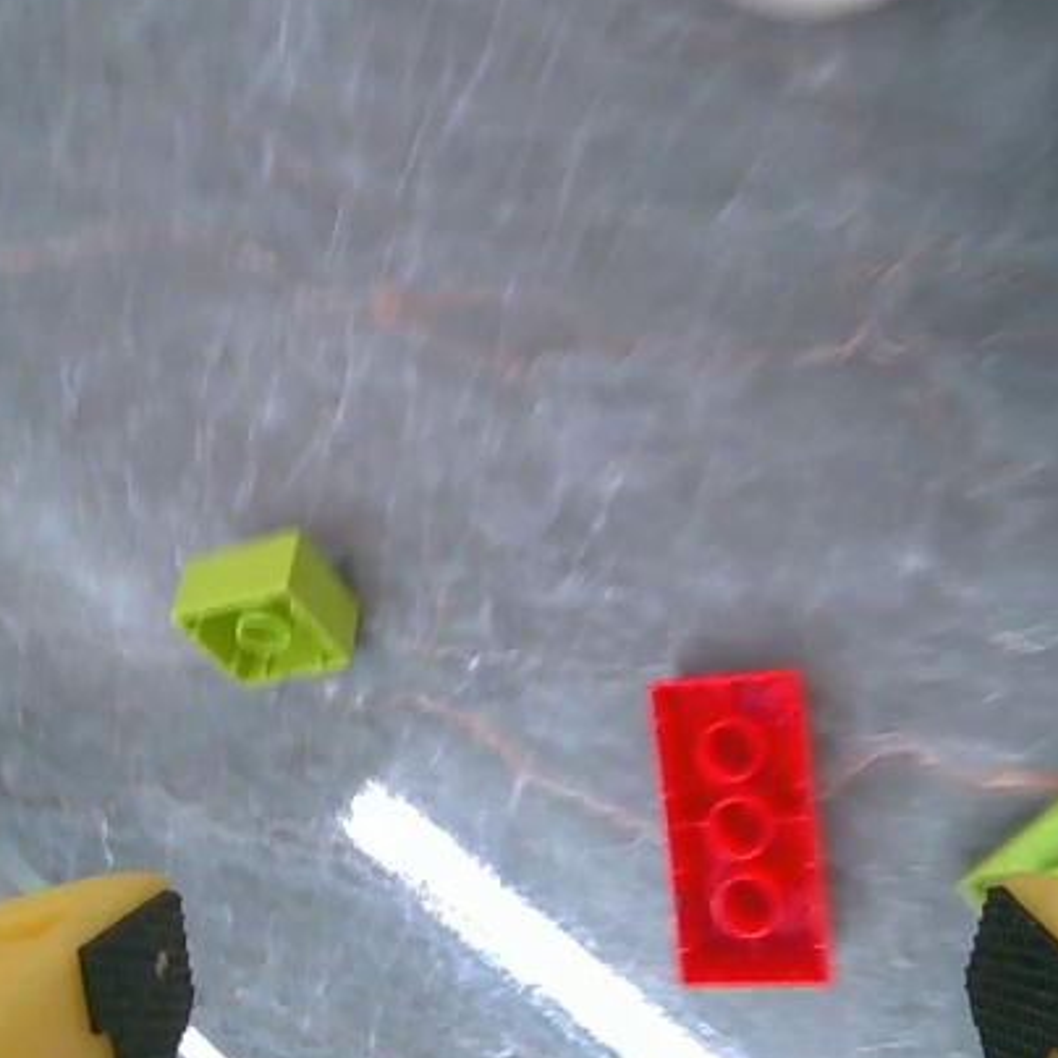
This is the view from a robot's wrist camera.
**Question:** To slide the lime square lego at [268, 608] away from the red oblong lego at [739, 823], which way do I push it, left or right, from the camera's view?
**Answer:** left

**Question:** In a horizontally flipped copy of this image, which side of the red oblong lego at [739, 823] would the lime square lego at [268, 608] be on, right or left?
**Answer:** right

